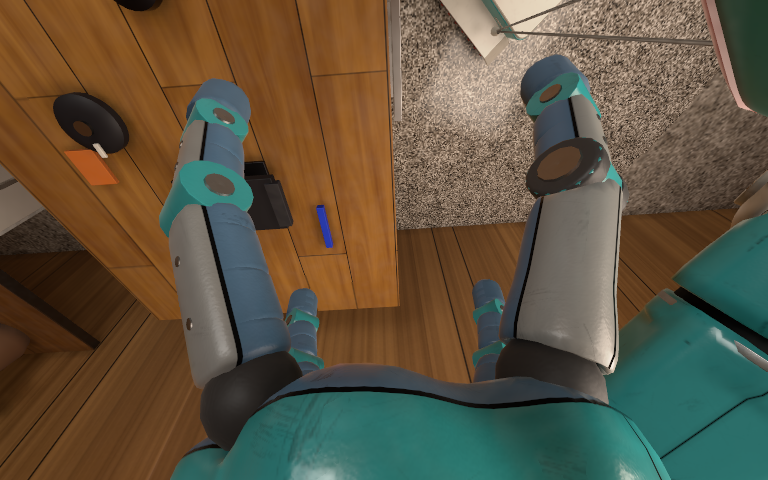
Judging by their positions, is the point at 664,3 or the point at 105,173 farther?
the point at 664,3

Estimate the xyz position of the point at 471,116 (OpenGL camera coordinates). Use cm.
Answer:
(44.0, 62.1, -139.4)

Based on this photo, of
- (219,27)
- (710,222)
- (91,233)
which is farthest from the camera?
(710,222)

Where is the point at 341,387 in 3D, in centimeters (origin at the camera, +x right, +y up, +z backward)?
(-0.5, -1.7, -3.2)

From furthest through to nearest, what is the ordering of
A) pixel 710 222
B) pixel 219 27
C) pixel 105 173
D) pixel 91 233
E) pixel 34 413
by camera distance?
pixel 710 222 → pixel 34 413 → pixel 91 233 → pixel 105 173 → pixel 219 27

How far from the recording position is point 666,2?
3.702 feet

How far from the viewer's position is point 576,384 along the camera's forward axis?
0.040m

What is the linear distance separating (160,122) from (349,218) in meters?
0.431

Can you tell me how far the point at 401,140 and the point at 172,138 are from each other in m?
1.082

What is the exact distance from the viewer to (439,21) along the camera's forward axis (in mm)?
1149

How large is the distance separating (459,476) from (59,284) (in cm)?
252.9

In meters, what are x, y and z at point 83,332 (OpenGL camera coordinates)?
(-1.356, -0.417, -1.252)

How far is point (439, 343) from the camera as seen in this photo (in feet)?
3.976

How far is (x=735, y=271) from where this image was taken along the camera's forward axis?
0.134 meters

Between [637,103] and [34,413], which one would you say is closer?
[34,413]

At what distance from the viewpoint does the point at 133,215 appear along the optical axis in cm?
69.2

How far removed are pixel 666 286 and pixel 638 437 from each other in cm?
191.4

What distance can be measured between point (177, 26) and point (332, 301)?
0.751 meters

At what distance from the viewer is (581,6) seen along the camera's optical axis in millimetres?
1130

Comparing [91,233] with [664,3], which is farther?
[664,3]

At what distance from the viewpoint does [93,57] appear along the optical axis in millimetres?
482

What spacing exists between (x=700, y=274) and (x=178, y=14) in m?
0.696

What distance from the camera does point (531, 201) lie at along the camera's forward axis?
172.8 cm
